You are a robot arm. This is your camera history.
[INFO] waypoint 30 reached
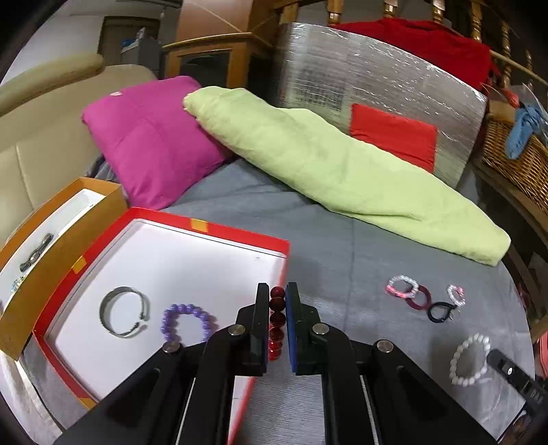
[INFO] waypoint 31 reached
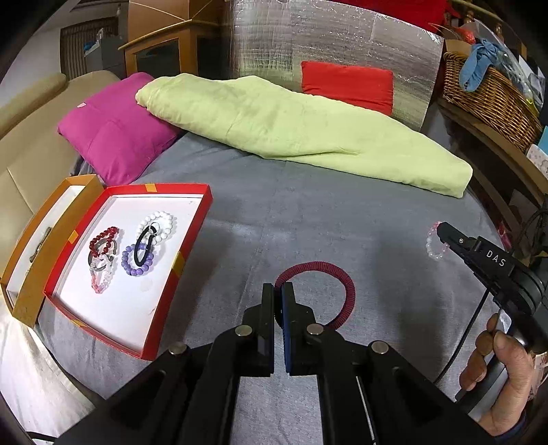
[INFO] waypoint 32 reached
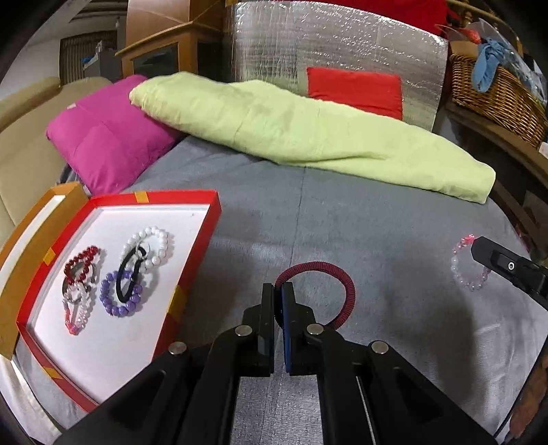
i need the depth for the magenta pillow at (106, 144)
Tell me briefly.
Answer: It's 29.5cm away.
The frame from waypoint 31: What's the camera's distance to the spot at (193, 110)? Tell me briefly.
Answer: About 38.3cm.
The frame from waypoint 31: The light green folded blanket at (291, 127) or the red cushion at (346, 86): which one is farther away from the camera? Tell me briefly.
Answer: The red cushion is more distant.
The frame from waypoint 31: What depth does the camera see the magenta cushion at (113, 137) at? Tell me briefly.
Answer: It's about 35.4cm away.
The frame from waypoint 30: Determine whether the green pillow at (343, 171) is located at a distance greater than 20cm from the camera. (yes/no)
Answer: Yes.
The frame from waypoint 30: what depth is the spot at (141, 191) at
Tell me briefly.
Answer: About 31.5cm.
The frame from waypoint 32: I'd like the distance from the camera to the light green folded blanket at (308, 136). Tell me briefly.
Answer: 35.1cm, roughly.
